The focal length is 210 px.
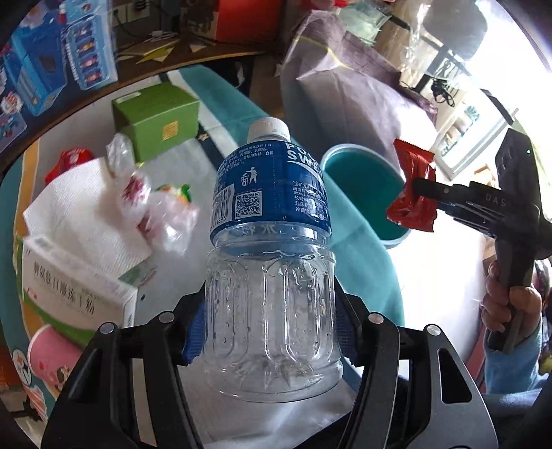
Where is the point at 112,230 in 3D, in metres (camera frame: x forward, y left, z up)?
(0.166, 0.152, -0.006)

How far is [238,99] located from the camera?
335 millimetres

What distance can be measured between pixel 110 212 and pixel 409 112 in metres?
0.739

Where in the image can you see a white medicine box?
[76, 294]

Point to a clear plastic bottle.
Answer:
(271, 263)

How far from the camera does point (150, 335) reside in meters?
0.063

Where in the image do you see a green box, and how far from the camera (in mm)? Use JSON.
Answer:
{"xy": [159, 121], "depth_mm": 205}

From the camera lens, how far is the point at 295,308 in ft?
0.260

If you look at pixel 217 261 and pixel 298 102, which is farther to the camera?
pixel 298 102

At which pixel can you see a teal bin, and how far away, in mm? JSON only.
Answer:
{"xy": [362, 183], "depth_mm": 491}

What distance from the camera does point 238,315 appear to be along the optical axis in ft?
0.259

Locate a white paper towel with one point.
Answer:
(79, 214)

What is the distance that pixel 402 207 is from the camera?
188mm

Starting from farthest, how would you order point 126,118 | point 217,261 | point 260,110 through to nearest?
point 260,110, point 126,118, point 217,261

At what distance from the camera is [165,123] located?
0.704 feet

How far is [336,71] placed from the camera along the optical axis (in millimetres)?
482

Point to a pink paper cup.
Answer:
[52, 356]

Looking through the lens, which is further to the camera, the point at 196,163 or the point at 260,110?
the point at 260,110

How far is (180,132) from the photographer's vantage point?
0.807 ft

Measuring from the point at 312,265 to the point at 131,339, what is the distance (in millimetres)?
84

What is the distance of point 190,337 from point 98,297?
11.4 cm

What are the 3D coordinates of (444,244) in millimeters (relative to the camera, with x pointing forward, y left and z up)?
(943, -1043, -117)

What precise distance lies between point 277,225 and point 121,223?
0.564ft
